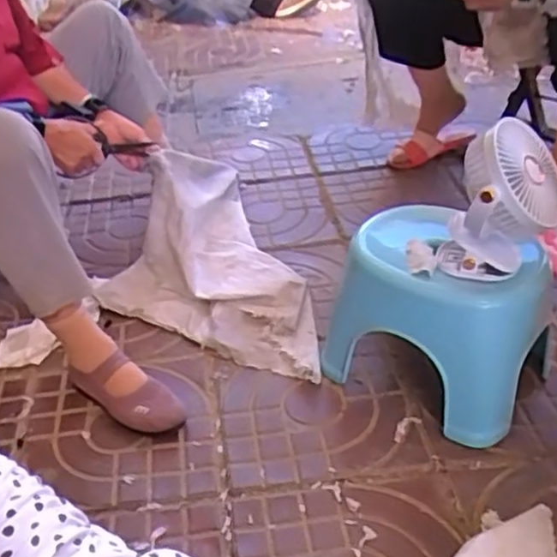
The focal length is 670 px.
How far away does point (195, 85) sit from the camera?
2.310 meters

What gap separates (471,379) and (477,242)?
193 millimetres

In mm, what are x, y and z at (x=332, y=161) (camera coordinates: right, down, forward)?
(141, -309, 1806)

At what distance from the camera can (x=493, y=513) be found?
35.03 inches

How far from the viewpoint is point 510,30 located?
1.477 m

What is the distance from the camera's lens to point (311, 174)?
1.741 m

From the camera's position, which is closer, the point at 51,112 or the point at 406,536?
the point at 406,536

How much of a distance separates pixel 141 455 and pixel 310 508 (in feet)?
0.908

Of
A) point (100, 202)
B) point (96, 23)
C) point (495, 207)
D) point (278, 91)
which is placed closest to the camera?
point (495, 207)

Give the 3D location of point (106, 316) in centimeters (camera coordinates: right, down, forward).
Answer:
(-33.1, 7.3, 126.5)

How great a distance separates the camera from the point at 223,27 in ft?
8.950

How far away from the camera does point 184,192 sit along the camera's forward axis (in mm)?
1447

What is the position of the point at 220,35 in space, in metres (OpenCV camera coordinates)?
(-0.234, -0.969, 2.723)

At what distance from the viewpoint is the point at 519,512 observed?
89.5 cm

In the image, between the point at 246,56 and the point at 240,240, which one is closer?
the point at 240,240

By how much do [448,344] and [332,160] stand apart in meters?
0.965

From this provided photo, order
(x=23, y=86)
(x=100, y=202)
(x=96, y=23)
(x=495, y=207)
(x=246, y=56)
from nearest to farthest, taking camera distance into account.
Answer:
(x=495, y=207) < (x=23, y=86) < (x=96, y=23) < (x=100, y=202) < (x=246, y=56)

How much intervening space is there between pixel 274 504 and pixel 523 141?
0.585 meters

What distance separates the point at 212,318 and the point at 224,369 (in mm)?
140

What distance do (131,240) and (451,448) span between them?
0.868 m

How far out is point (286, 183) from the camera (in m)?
1.728

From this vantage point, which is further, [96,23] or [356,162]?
[356,162]

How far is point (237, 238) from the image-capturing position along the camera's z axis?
4.743ft
